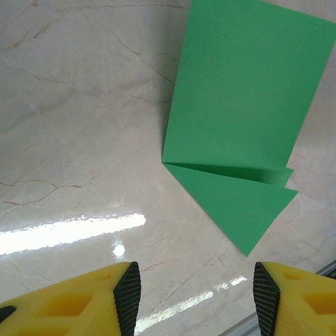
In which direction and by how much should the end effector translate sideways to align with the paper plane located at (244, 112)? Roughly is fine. right by 3 cm
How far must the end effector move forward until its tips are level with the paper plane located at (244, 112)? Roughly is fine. 10 cm
